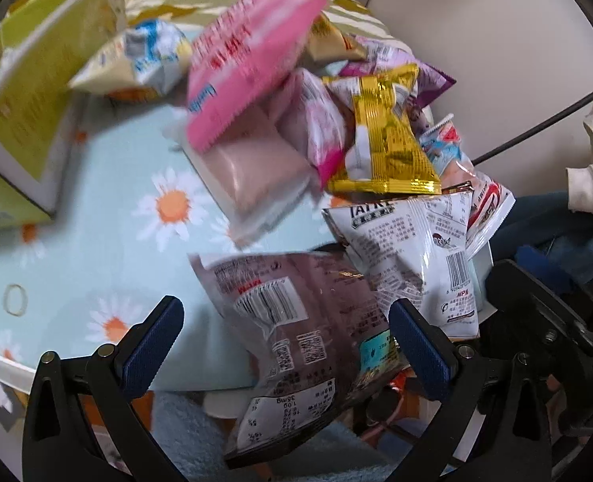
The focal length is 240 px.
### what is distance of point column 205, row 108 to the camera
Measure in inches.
5 inches

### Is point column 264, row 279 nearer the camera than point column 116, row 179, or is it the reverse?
Point column 264, row 279

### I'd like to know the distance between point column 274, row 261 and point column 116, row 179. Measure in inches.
6 inches

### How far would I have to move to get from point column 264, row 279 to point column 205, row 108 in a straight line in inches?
4 inches

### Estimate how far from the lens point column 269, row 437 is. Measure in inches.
3 inches

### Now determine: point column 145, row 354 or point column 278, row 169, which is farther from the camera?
Point column 278, row 169

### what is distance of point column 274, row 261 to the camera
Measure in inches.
5 inches

